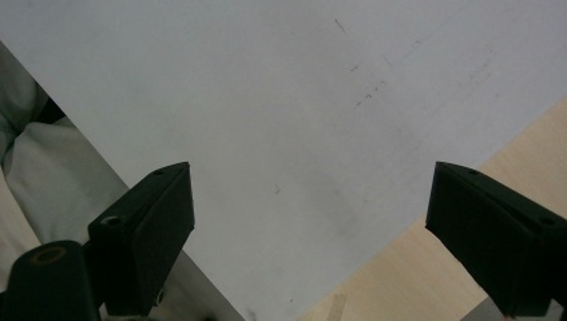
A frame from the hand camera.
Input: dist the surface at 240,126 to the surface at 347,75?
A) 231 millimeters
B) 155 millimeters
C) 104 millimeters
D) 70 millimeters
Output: C) 104 millimeters
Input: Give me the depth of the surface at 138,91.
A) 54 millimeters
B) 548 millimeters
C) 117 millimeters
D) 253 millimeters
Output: D) 253 millimeters
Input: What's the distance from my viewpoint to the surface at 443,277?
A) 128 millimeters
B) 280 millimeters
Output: B) 280 millimeters
